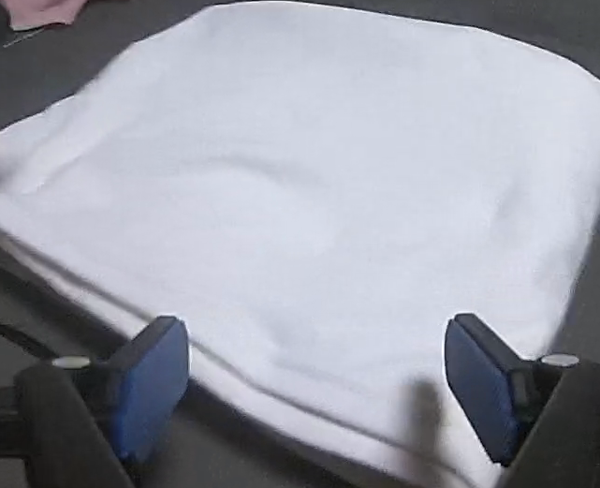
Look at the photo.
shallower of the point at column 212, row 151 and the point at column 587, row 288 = The point at column 587, row 288
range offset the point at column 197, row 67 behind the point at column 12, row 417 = 19.9 centimetres
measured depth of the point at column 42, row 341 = 22.6 centimetres
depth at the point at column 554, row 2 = 39.8 centimetres
